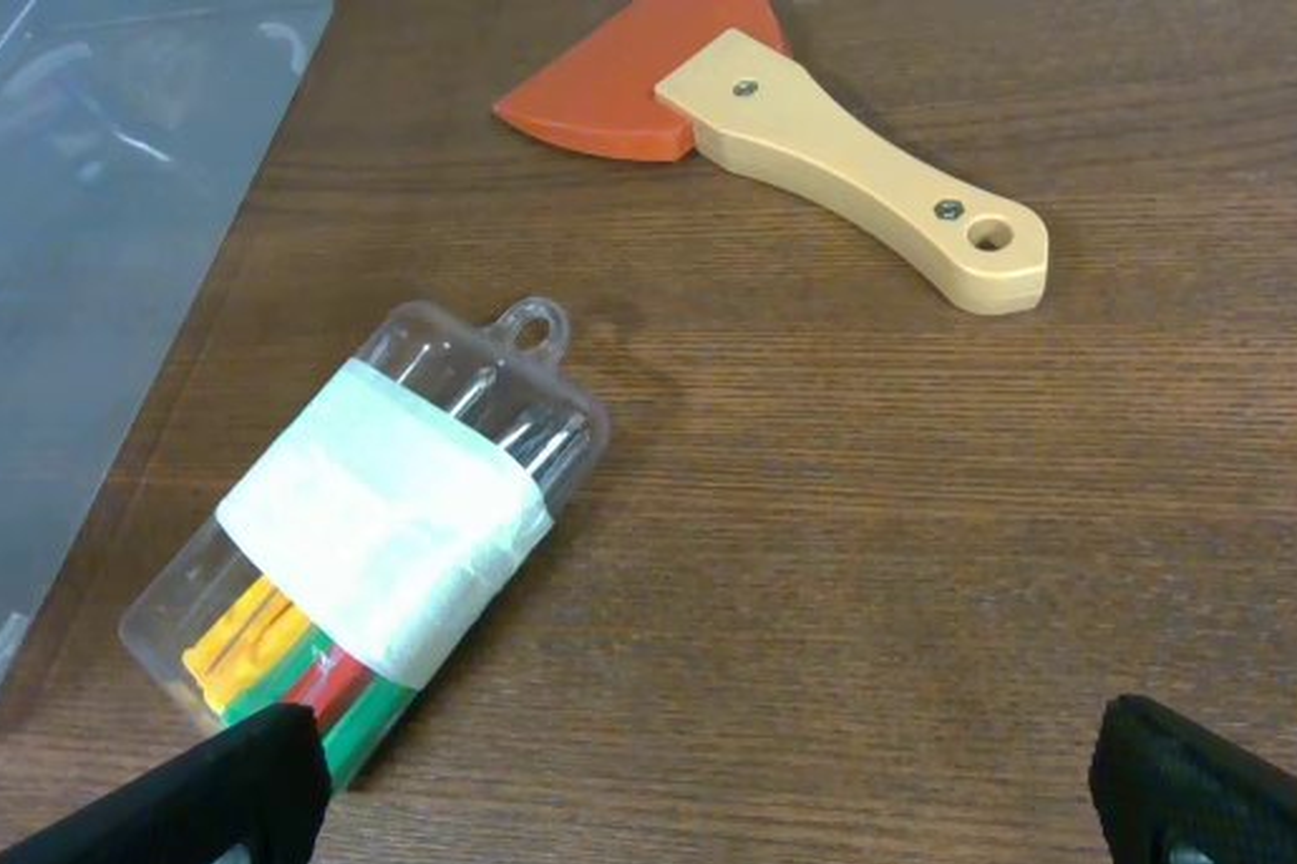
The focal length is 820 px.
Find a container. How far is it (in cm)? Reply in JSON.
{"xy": [363, 542], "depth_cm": 17.9}
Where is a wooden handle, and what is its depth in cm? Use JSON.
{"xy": [776, 134], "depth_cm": 22.8}
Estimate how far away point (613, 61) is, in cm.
26.5
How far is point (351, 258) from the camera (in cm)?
26.0
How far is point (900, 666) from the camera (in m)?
0.174
